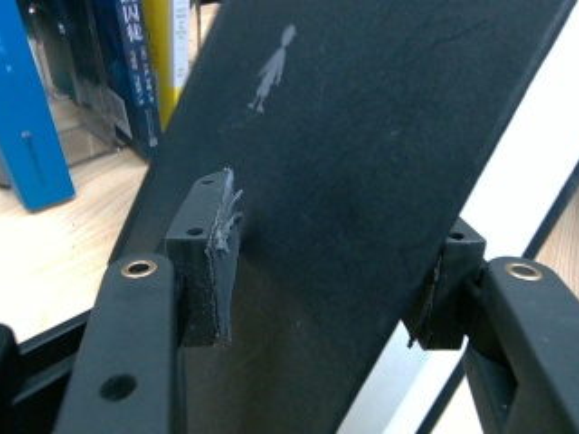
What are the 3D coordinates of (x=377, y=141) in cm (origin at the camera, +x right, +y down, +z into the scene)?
(1.9, -1.6, 8.6)

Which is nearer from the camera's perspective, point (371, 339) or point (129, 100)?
point (371, 339)

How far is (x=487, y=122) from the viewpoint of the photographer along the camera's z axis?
69 mm

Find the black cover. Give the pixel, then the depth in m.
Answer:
(351, 181), 0.088 m

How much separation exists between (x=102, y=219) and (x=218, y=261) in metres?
0.180

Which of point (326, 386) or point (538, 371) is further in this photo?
point (326, 386)

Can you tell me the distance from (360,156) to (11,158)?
7.84 inches

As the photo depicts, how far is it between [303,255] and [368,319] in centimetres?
2.2

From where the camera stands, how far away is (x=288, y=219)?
3.97 inches

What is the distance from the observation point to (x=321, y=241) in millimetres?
91

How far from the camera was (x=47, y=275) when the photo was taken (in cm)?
19.8

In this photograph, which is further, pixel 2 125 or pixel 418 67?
pixel 2 125

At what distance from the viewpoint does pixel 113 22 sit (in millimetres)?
217

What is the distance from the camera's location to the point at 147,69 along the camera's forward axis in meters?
0.238

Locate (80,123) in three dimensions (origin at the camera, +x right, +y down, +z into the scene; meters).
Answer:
(-0.163, -0.073, 0.302)

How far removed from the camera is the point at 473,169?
70 mm

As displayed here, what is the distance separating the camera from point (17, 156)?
20.4cm

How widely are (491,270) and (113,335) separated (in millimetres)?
65
